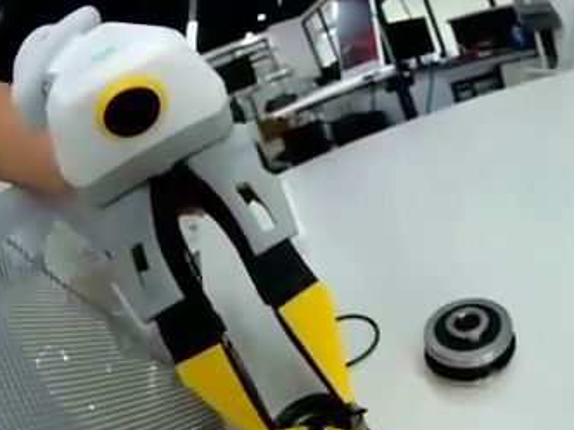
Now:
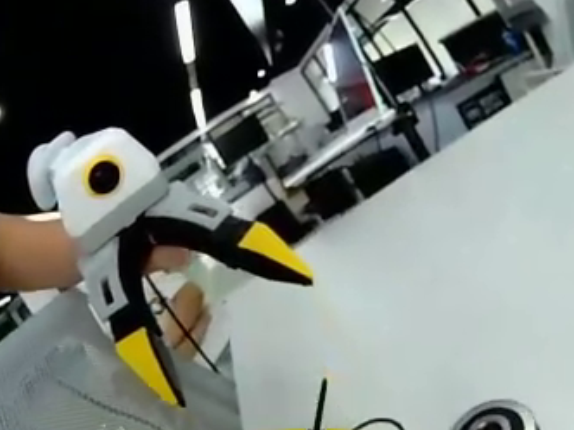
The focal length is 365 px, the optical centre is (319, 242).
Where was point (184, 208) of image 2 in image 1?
moved
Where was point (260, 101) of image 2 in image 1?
[254, 43]
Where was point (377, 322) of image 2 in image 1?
[355, 238]
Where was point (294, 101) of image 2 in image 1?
[289, 49]
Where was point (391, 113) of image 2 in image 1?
[391, 68]
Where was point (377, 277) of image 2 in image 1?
[357, 203]
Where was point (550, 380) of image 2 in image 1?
[521, 299]
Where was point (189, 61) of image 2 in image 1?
out of view
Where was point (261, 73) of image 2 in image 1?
[262, 17]
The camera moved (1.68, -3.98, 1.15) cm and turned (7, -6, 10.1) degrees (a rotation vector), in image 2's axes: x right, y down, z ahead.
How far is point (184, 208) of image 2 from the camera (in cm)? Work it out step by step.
Same point in image 1: it moved, so can't triangulate
Depth by eye ≈ 23.4 cm
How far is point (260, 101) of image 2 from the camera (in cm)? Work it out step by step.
Same point in image 1: (254, 43)
Lens distortion: too large to triangulate
Depth by eye ≈ 415.7 cm
